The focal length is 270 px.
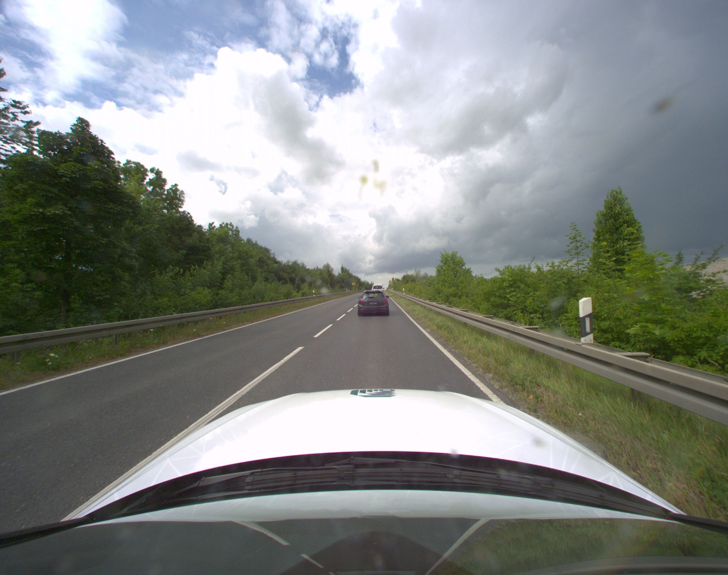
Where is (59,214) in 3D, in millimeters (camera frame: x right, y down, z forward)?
(-8557, -1946, 7519)

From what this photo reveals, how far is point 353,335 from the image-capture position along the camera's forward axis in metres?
8.79

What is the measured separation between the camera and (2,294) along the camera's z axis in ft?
21.6

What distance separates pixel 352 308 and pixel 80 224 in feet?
48.2

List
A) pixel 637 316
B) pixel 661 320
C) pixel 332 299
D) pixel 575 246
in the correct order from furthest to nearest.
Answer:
pixel 332 299 → pixel 575 246 → pixel 637 316 → pixel 661 320

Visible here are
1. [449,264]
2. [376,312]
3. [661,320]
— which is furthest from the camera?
[449,264]

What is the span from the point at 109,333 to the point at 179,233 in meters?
18.7

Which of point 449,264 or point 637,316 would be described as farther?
point 449,264

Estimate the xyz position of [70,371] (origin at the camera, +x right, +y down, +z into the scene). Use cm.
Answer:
(-578, 162, 526)

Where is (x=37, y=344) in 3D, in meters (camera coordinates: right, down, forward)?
(-6.51, 1.13, 5.35)

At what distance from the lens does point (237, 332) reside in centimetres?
987

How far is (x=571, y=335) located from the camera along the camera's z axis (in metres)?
6.04

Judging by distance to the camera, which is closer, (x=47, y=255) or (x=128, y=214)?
(x=47, y=255)

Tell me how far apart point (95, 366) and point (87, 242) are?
185 inches

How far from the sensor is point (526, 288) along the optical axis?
9009 millimetres

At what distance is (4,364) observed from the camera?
521 centimetres

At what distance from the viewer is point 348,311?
18105 mm

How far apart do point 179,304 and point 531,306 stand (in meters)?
13.9

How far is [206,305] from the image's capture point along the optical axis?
13.9 meters

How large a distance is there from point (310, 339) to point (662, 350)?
7.76 meters

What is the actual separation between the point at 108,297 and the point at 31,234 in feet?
10.0

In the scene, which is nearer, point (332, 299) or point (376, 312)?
point (376, 312)

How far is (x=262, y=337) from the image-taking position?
28.7ft
